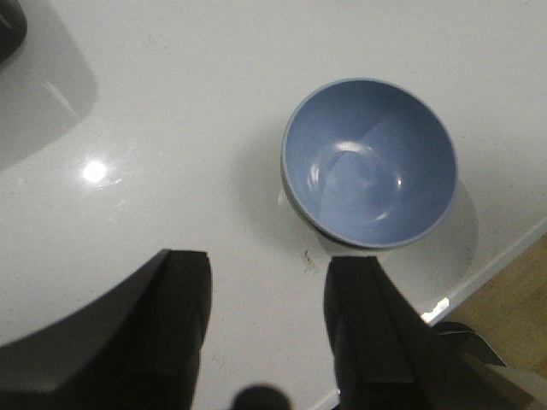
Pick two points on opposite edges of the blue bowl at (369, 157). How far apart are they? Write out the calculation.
True size: about 13.1 cm
Opposite edges: (282, 163), (455, 163)
Size in pixels = 455 - 282 = 173 px
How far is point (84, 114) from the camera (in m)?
0.400
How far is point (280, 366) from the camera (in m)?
0.331
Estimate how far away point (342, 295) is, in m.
0.095
